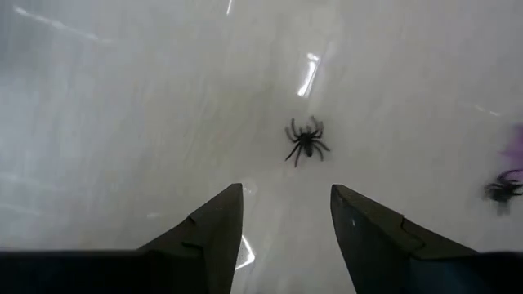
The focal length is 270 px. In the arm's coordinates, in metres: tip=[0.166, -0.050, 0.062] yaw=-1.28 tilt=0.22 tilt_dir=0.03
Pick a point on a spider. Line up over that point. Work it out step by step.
Spider: pixel (305, 140)
Where the gripper would land: (273, 163)
Offset right in the picture ≈ 0.022 m
Offset up in the picture ≈ 0.015 m
Picture right, in the arm's axes = (cos(yaw), sin(yaw)) = (cos(-1.28), sin(-1.28)) = (0.287, -0.958)
Picture up, in the arm's axes = (-sin(yaw), cos(yaw)) = (0.958, 0.287)
Move = offset right × picture right + offset up × picture up = 0.022 × (0.287, -0.958) + 0.015 × (0.958, 0.287) = (0.021, -0.017) m
New position = tip + move = (0.166, -0.050) + (0.021, -0.017) = (0.187, -0.067) m
Length of the move = √(0.021² + (-0.017)²) = 0.027 m
Lined up already (within 0.02 m)? 0.027 ≥ 0.02, so no
